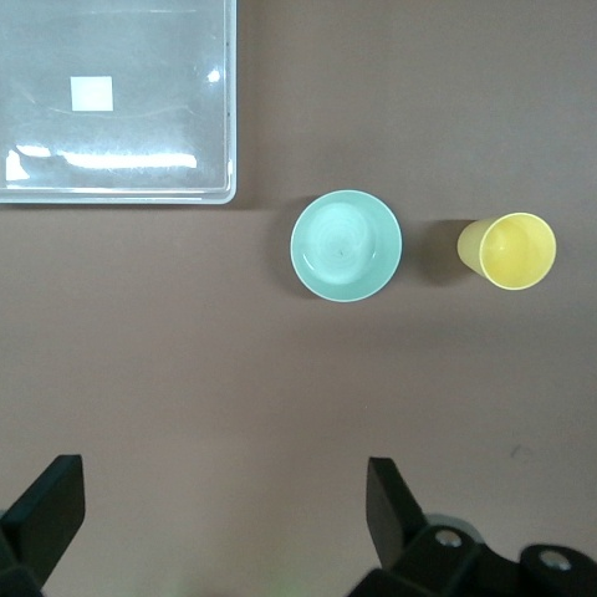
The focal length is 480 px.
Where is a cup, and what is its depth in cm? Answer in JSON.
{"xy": [509, 249], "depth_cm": 53.2}
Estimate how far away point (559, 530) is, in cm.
63.8
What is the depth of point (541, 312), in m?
0.576
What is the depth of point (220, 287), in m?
0.573
